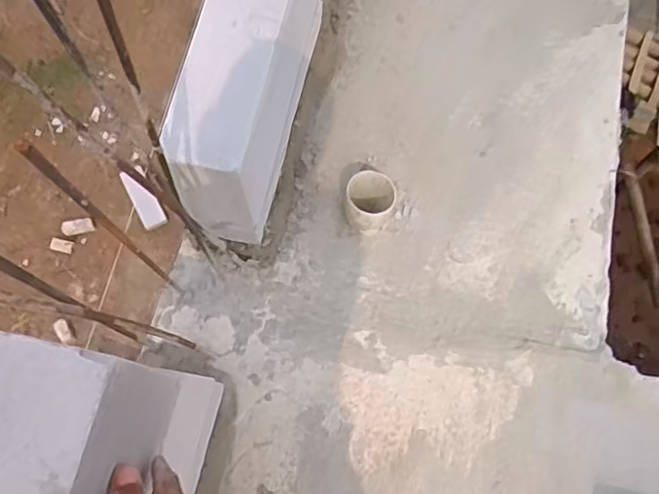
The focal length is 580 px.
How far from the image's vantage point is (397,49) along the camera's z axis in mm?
1062

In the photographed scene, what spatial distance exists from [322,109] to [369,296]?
34.5 cm

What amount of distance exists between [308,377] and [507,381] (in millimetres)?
301

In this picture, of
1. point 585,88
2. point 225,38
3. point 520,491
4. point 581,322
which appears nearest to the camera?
point 225,38

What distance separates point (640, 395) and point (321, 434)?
0.482 m

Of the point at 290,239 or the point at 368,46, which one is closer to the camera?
the point at 290,239

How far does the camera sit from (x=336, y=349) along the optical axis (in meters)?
0.875

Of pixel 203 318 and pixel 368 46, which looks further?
pixel 368 46

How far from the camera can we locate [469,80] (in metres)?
1.060

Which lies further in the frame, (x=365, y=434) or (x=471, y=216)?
(x=471, y=216)

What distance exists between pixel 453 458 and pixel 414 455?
56 mm

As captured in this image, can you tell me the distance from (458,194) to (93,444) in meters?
0.751

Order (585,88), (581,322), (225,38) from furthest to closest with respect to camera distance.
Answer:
1. (585,88)
2. (581,322)
3. (225,38)

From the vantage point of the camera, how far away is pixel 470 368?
0.868 metres

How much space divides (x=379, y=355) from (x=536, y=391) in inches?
9.56

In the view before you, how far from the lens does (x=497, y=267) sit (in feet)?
3.096

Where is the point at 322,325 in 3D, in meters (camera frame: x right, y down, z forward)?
(-0.010, 0.121, 0.886)

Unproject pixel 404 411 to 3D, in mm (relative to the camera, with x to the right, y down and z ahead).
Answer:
(111, 244, 849)

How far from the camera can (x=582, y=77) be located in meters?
1.060

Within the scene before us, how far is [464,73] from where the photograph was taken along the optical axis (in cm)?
106.4

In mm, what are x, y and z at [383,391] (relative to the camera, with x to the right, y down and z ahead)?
(80, 216, 858)

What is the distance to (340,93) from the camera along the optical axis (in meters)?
1.038

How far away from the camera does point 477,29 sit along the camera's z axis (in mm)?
1085
